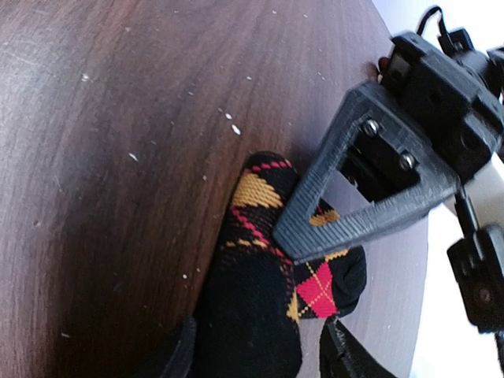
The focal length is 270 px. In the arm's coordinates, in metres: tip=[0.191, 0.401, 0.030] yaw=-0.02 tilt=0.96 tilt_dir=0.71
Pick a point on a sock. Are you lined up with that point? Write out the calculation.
Sock: pixel (256, 307)
Spot straight below the gripper: (260, 330)
Error right in the image ≈ -0.012 m
Error up in the image ≈ 0.014 m
Image right, in the arm's axes = (cos(yaw), sin(yaw)) = (cos(-0.02), sin(-0.02)) = (1.000, -0.020)
Image up, in the arm's axes = (-sin(yaw), cos(yaw)) = (0.020, 1.000)
Move = error right · image right + error up · image up = -0.012 · (1.000, -0.020) + 0.014 · (0.020, 1.000) = (-0.012, 0.014) m
Goal = tip + move = (0.191, 0.401) + (-0.012, 0.014) = (0.179, 0.415) m
Length of the move = √((-0.012)² + 0.014²) = 0.018 m
Lined up (within 0.02 m)? 0.018 < 0.02, so yes
